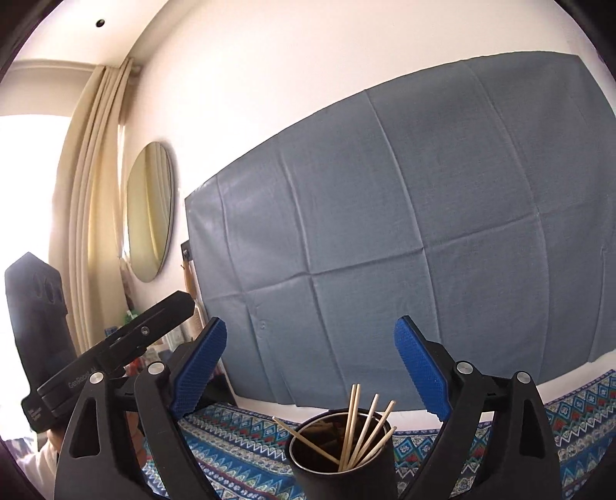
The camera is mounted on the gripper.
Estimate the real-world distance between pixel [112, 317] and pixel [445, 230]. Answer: Around 124.7 cm.
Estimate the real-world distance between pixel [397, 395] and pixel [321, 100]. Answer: Around 59.4 cm.
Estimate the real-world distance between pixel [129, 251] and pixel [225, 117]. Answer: Around 85.8 cm.
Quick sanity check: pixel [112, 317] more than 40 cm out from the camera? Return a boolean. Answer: True
